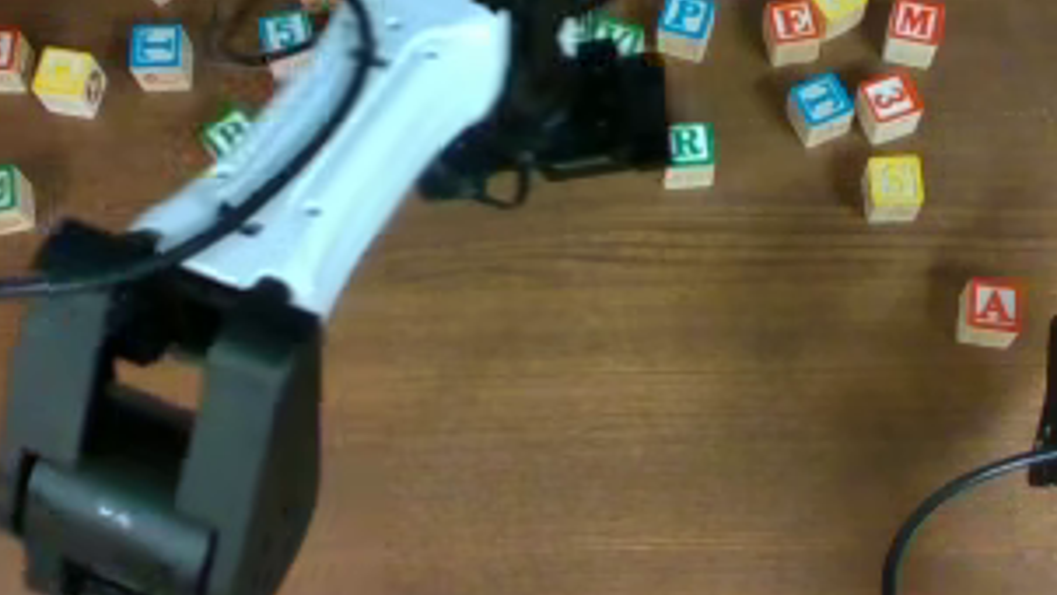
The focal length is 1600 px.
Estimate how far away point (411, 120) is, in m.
0.59
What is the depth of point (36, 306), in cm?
49.7
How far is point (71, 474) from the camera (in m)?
0.52
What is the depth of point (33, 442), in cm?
51.2
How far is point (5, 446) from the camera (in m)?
0.52
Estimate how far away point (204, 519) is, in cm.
50.3
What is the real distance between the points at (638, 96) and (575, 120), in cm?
4.3
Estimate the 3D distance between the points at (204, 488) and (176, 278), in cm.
6.6
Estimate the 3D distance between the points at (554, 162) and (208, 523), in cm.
33.9
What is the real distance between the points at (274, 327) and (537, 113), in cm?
28.9
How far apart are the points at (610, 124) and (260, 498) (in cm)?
34.5
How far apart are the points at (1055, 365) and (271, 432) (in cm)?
42.0
